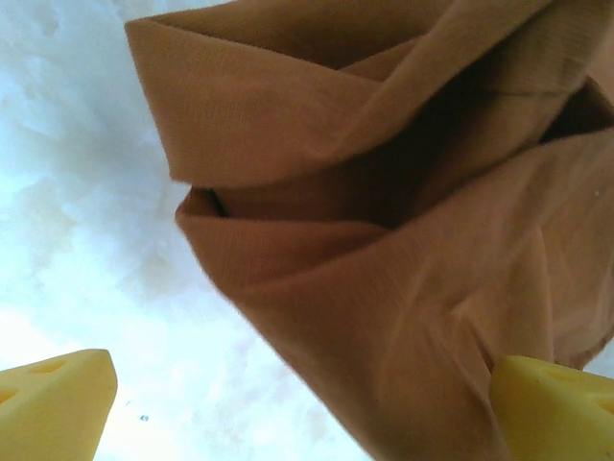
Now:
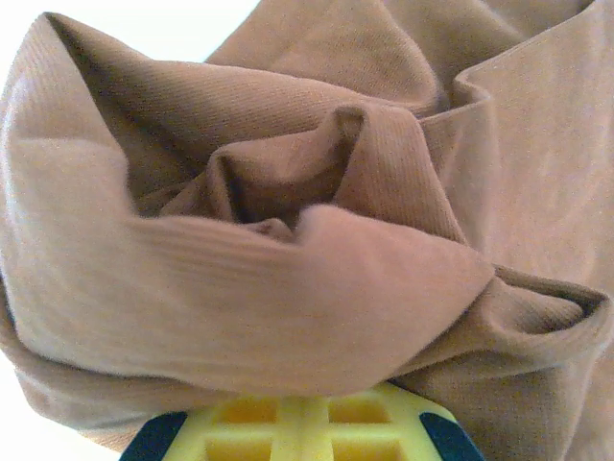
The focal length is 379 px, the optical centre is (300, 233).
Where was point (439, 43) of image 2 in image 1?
out of view
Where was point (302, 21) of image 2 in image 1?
out of view
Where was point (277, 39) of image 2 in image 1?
out of view
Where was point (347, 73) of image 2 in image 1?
out of view
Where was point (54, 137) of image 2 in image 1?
out of view
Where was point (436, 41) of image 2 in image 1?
out of view
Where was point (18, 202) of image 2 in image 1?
out of view
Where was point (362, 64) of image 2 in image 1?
out of view
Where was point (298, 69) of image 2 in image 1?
out of view
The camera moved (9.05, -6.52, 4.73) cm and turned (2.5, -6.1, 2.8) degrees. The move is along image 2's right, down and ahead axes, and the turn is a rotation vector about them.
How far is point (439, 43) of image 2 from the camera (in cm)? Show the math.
In image 1: out of view, so can't triangulate
Estimated depth ≈ 14.0 cm
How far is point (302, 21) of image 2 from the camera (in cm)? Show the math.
In image 1: out of view, so can't triangulate
Estimated depth ≈ 12.0 cm
